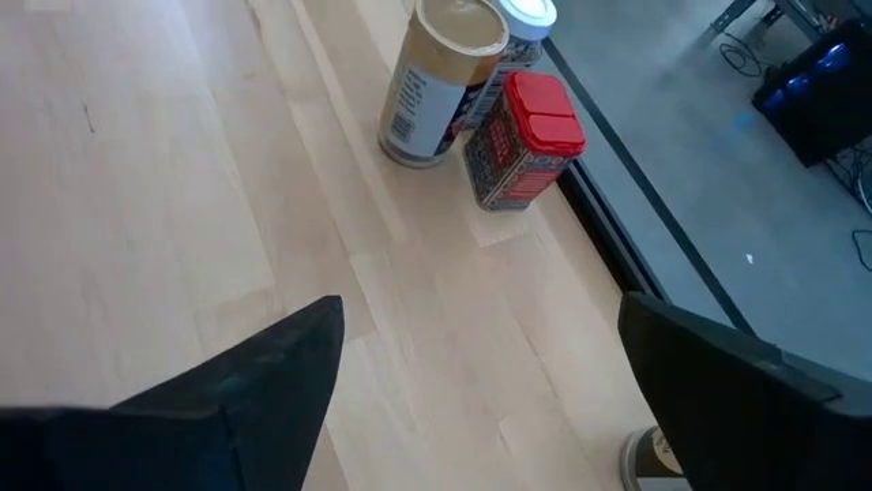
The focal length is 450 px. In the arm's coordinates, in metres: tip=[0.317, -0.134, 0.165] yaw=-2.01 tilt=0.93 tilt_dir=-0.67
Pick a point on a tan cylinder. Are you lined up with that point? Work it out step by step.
Tan cylinder: pixel (439, 79)
Going straight down, the gripper lands at: (364, 427)
Gap right in the image ≈ 0.013 m
Gap up in the image ≈ 0.180 m
Image right, in the arm's axes = (cos(yaw), sin(yaw)) = (cos(-2.01), sin(-2.01)) = (-0.425, -0.905)
Image up, in the arm's axes = (-sin(yaw), cos(yaw)) = (0.905, -0.425)
Move = gap right × image right + gap up × image up = 0.013 × (-0.425, -0.905) + 0.180 × (0.905, -0.425) = (0.157, -0.088) m
Goal = tip + move = (0.317, -0.134) + (0.157, -0.088) = (0.474, -0.222) m
Length of the move = √(0.157² + (-0.088)²) = 0.180 m
Lined up (within 0.02 m)? 0.180 ≥ 0.02, so no
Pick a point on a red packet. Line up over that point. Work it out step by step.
Red packet: pixel (525, 139)
Going straight down, the gripper lands at: (364, 427)
Gap right in the image ≈ 0.074 m
Gap up in the image ≈ 0.162 m
Image right, in the arm's axes = (cos(yaw), sin(yaw)) = (cos(-2.01), sin(-2.01)) = (-0.425, -0.905)
Image up, in the arm's axes = (-sin(yaw), cos(yaw)) = (0.905, -0.425)
Move = gap right × image right + gap up × image up = 0.074 × (-0.425, -0.905) + 0.162 × (0.905, -0.425) = (0.115, -0.136) m
Goal = tip + move = (0.317, -0.134) + (0.115, -0.136) = (0.432, -0.270) m
Length of the move = √(0.115² + (-0.136)²) = 0.178 m
Lined up to begin with (within 0.02 m)? 0.178 ≥ 0.02, so no
